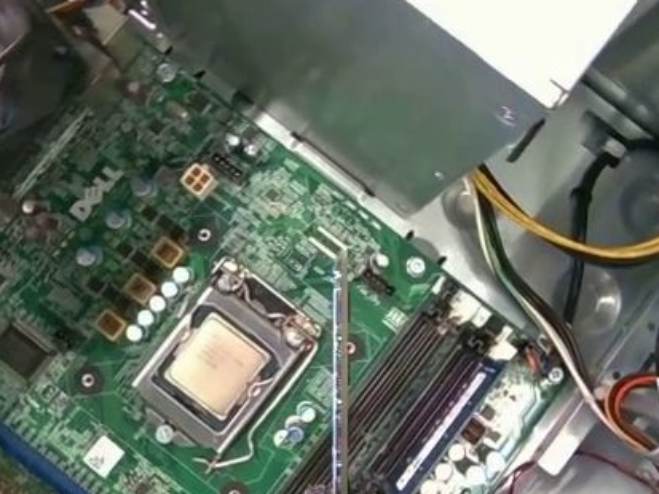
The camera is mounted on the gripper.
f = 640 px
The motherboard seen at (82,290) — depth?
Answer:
25.3 centimetres
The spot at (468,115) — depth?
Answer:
15.2 centimetres
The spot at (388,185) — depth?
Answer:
24.8 centimetres
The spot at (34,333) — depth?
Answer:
24.9 centimetres
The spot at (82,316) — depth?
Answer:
25.2 centimetres
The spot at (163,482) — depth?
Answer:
24.7 centimetres
